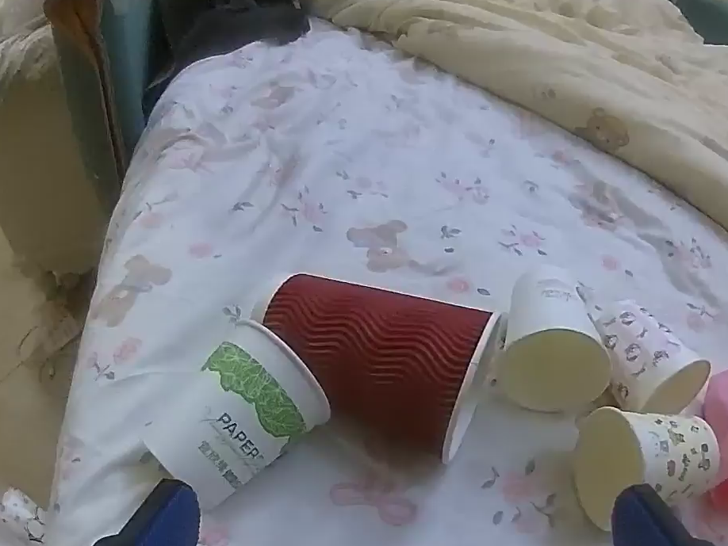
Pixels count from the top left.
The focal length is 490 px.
**Question:** To correct an aim that landed on the red ribbed cup at (x=394, y=361) when the cartoon-print cup at (x=672, y=454) was the target, which way in the image should it move, left or right?
**Answer:** right

**Question:** To set a cup at the far left of the pair in the image, next to which object should it go, the red ribbed cup at (x=394, y=361) or the cartoon-print cup at (x=672, y=454)?
**Answer:** the red ribbed cup

